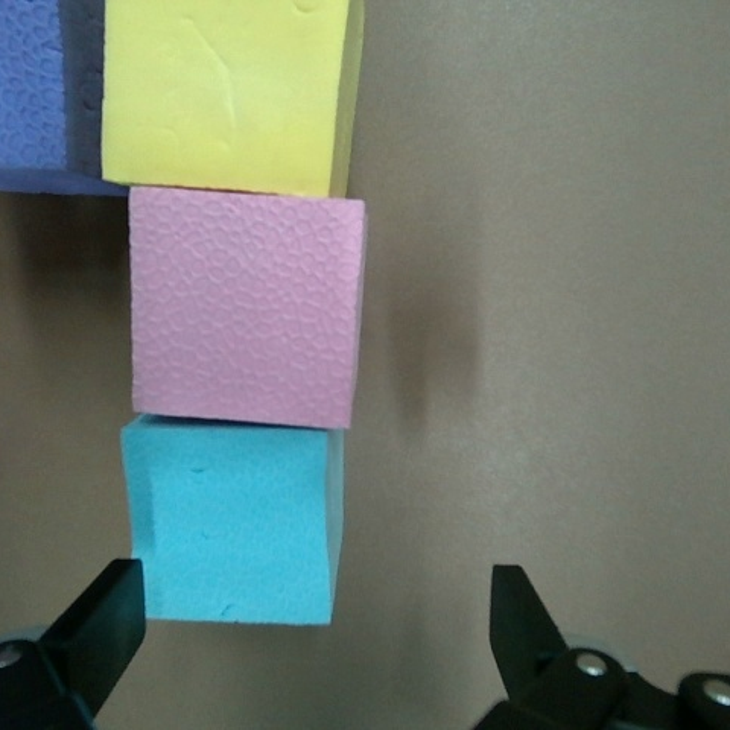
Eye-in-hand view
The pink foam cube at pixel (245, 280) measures 5.9 centimetres across.
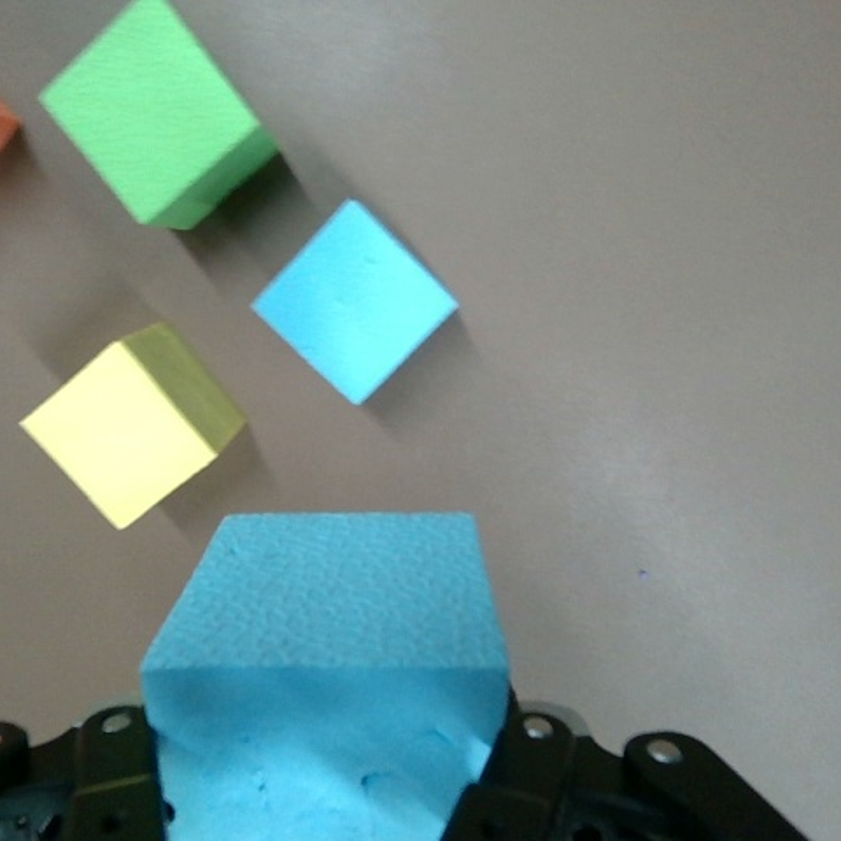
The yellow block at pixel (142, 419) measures 8.0 centimetres across.
